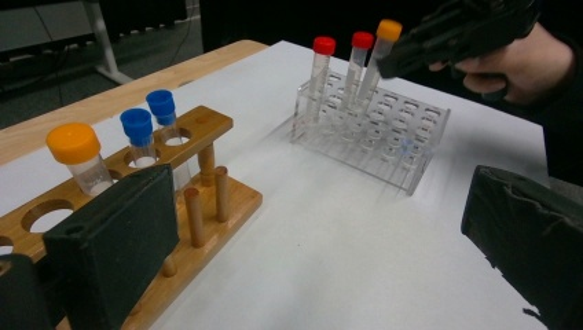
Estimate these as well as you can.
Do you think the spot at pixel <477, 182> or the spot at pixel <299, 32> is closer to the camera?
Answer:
The spot at pixel <477, 182>.
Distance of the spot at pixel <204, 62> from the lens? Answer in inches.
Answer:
22.2 inches.
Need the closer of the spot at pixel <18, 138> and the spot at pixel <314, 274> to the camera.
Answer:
The spot at pixel <314, 274>.
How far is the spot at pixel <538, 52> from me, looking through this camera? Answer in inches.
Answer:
10.9 inches.
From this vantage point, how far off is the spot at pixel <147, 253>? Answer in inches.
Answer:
2.9 inches.
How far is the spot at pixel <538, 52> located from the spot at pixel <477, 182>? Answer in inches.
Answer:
11.4 inches.
